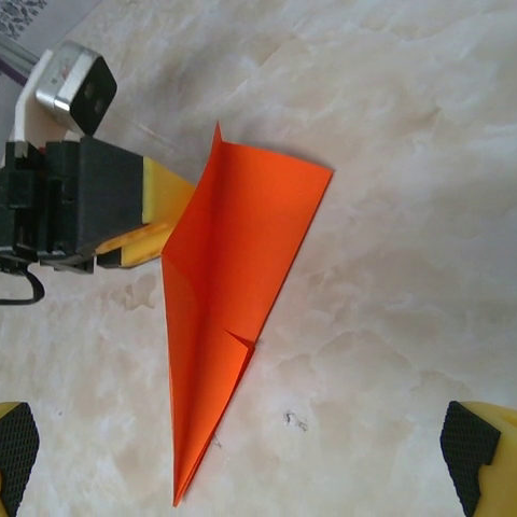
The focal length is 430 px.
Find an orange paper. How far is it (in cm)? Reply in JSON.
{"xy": [229, 252], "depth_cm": 25.3}
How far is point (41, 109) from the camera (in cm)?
24.2
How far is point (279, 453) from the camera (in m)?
0.197
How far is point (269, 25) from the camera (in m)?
0.301
